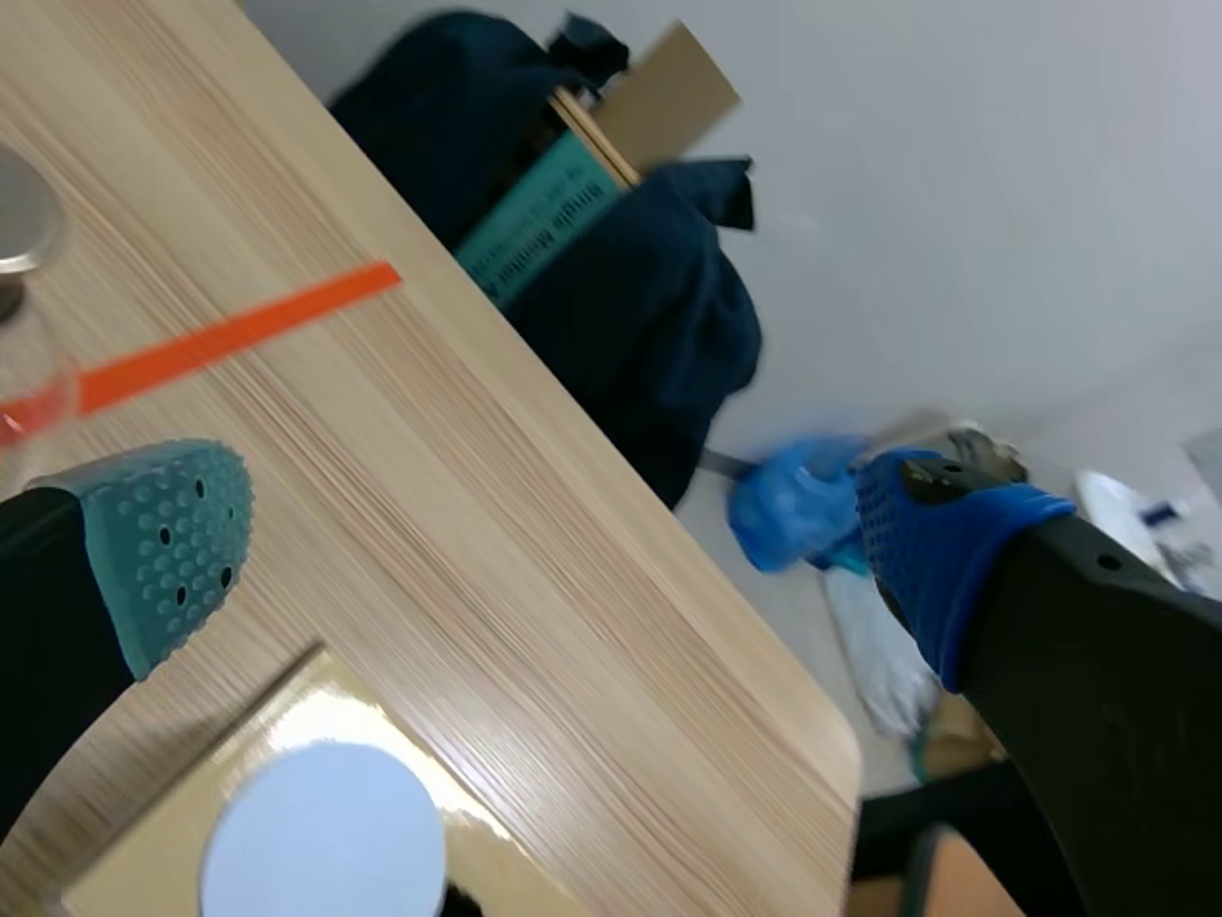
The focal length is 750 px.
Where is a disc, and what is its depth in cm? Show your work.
Pixel: (323, 841)
Opposite edges: (216, 828), (442, 828)
Apparent span = 442 - 216 = 226 px
Actual span ~ 6.9 cm
Distance = focal length * actual span / apparent span = 750 * 6.9 / 226 = 22.9 cm
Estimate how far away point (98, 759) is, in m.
0.279
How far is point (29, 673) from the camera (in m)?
0.074
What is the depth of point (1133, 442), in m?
2.091
